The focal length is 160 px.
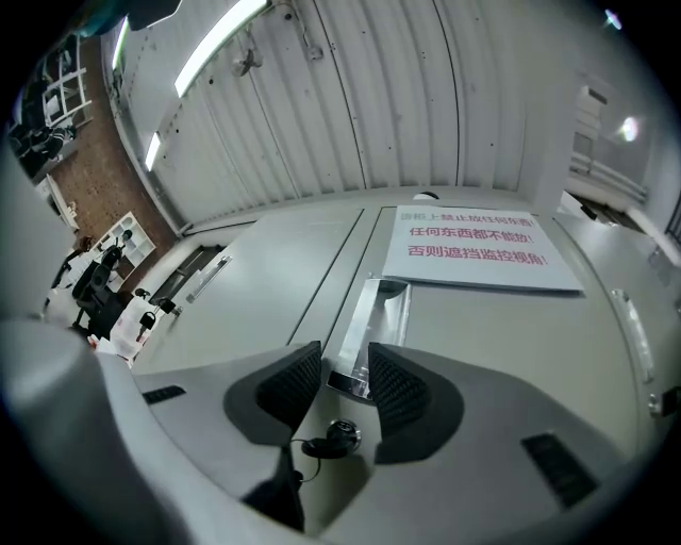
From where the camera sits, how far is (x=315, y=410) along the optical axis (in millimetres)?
83

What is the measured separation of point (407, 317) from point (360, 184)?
1420 millimetres

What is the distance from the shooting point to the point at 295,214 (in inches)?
13.23

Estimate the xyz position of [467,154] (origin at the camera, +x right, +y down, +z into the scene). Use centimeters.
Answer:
(87.3, -78.9, 82.4)

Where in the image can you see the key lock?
(341, 431)

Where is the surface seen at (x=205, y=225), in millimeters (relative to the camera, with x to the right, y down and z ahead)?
(-2634, -798, 2470)

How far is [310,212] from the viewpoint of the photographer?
1.057ft

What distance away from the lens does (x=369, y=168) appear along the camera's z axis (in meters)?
1.187

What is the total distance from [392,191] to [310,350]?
4.392 ft

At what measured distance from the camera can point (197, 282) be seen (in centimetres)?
24.0

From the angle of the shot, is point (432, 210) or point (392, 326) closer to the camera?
point (392, 326)

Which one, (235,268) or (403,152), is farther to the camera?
(403,152)

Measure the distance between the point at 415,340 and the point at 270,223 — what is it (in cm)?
35.6

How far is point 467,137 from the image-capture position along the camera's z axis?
0.744m

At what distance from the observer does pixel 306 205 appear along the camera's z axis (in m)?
1.402

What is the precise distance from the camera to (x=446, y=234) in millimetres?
169

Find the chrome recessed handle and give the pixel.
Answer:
[375,314]

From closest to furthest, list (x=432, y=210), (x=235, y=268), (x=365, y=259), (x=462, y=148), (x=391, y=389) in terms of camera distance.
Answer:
(x=391, y=389)
(x=365, y=259)
(x=432, y=210)
(x=235, y=268)
(x=462, y=148)

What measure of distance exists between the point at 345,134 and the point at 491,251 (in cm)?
136.5
